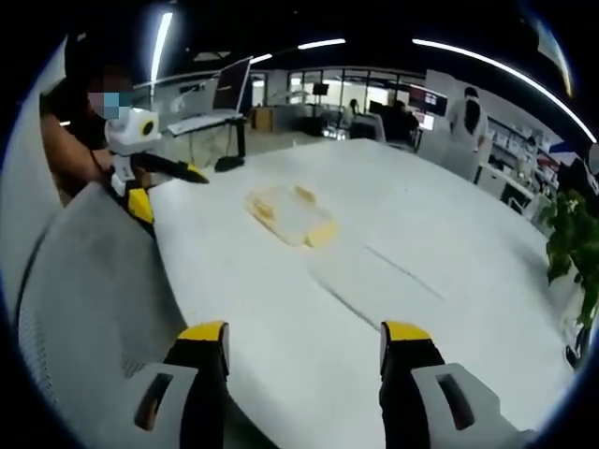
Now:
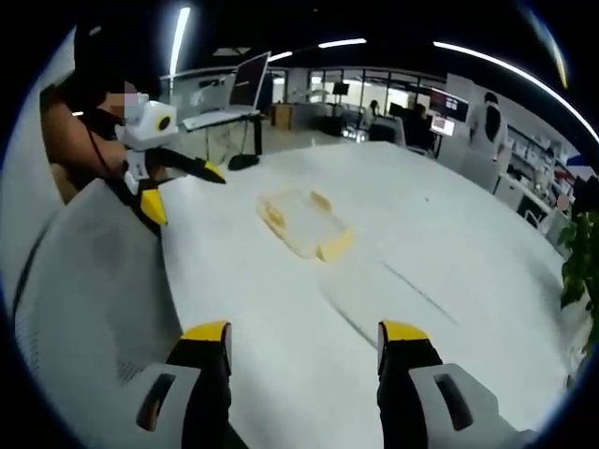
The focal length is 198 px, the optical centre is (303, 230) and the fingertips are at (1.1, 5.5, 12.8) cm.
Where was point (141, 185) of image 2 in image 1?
[128, 186]
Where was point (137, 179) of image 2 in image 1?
[123, 180]
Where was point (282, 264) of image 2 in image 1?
[272, 252]
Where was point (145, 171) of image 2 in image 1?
[131, 173]
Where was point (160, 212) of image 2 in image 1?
[148, 211]
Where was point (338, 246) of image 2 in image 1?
[324, 233]
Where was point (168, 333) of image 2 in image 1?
[169, 326]
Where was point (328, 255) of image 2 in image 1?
[315, 242]
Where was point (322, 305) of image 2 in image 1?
[311, 286]
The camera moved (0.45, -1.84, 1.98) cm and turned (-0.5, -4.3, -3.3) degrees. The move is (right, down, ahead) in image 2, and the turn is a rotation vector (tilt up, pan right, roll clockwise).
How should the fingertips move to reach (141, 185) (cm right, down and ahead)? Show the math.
Same point in image 1: (128, 186)
Lens distortion: too large to triangulate
Depth by eye ≈ 17.7 cm
Right of the camera ≈ -19.7 cm
Down from the camera ≈ -5.4 cm
Offset = (right, down, depth) - fingertips = (-19.7, -5.4, 17.7) - (1.1, 5.5, 12.8) = (-20.8, -10.9, 4.9) cm
Between the fingers? no
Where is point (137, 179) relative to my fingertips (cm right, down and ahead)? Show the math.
Same point in image 1: (123, 180)
Lens distortion: too large to triangulate
Depth by eye ≈ 17.9 cm
Right of the camera ≈ -21.1 cm
Down from the camera ≈ -6.5 cm
Offset = (right, down, depth) - fingertips = (-21.1, -6.5, 17.9) - (1.1, 5.5, 12.8) = (-22.2, -12.0, 5.1) cm
Between the fingers? no
